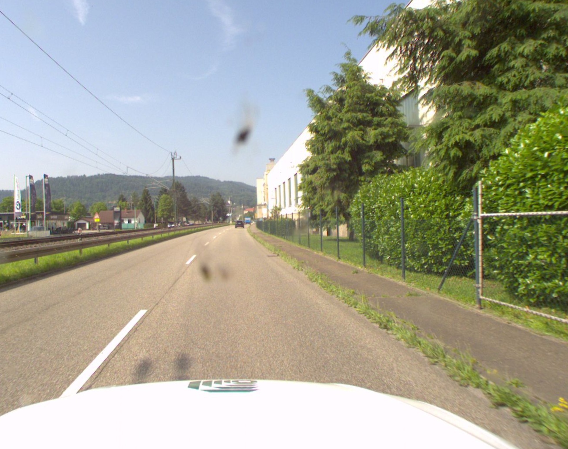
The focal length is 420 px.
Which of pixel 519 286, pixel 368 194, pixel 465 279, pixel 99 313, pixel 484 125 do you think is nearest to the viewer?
pixel 99 313

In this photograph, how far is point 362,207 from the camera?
13112 mm

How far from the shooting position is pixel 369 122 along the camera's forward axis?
19884 millimetres

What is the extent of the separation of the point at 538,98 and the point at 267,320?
5553 mm

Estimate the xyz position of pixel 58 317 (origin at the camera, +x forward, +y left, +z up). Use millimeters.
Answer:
(6393, 3660, -1488)

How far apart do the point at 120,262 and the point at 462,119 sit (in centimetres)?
1210

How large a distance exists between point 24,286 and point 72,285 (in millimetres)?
1104

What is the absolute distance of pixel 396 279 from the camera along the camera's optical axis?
10.5 metres

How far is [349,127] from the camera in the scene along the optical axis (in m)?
18.8

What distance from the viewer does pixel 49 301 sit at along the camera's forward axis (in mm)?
7509

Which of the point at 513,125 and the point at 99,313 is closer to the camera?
the point at 99,313

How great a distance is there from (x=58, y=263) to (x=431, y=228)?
1066 centimetres

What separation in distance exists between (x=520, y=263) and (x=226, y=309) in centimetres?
468

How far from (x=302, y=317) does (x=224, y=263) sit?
29.6 ft

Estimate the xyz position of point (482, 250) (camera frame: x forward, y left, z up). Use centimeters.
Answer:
(815, -338, -45)

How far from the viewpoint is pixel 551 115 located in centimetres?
666

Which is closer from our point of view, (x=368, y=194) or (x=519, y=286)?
(x=519, y=286)

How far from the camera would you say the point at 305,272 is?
12358 mm

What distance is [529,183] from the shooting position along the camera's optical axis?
6742 mm

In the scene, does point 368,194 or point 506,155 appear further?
point 368,194

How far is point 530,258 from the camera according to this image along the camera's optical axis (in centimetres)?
683

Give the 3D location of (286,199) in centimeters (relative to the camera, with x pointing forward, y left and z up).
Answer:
(6413, 17, 366)

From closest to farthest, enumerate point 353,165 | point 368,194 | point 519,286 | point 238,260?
point 519,286
point 368,194
point 238,260
point 353,165
